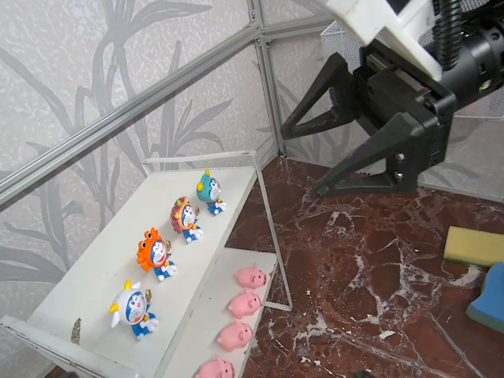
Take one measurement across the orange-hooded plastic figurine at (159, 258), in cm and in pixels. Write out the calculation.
Actual size ~ 4.7 cm
Opposite edges: (141, 241), (174, 272)
Size in the image = sqrt((174 - 141)**2 + (272 - 241)**2) = 45 px
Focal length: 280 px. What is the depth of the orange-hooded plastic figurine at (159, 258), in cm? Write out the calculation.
Depth = focal length * actual size / size in the image = 280 * 4.7 / 45 = 29.2 cm
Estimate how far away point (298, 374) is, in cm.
50.5
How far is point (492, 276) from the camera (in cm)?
48.3
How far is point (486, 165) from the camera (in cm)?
65.4
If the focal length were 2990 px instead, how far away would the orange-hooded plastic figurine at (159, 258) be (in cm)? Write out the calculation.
Depth = focal length * actual size / size in the image = 2990 * 4.7 / 45 = 312.3 cm
